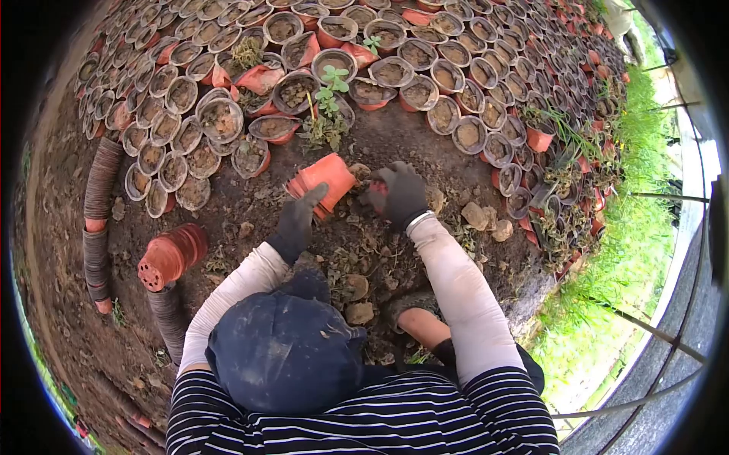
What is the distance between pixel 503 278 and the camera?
0.636m

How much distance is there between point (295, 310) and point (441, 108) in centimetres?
55.1

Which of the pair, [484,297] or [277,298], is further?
[484,297]

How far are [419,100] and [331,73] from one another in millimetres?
255

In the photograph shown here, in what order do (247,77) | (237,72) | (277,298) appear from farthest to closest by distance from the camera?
(237,72), (247,77), (277,298)

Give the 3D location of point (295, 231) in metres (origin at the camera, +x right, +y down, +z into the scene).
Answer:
(-0.110, -0.004, 0.338)

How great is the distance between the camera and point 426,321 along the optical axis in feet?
1.748

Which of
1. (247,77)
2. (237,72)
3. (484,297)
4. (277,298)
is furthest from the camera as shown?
(237,72)

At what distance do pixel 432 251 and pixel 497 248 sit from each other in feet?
1.413

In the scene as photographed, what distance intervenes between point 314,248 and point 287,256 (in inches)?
6.88

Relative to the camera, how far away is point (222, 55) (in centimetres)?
35.0

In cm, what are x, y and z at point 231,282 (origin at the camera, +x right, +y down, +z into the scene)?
(-20.1, 7.2, 29.6)

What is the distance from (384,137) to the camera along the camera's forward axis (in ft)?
1.747

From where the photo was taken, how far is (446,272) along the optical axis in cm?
34.5

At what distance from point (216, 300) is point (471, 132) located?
66.4 centimetres

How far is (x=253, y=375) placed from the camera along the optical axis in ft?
0.457

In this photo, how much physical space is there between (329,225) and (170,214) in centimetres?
44.3

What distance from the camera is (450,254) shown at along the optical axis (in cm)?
35.6

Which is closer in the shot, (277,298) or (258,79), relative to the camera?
(277,298)

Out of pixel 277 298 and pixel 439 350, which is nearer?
pixel 277 298

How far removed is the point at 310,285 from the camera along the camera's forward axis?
0.297 metres

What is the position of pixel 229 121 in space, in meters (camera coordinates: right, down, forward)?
(-0.289, -0.235, 0.384)

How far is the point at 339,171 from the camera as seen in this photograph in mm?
373
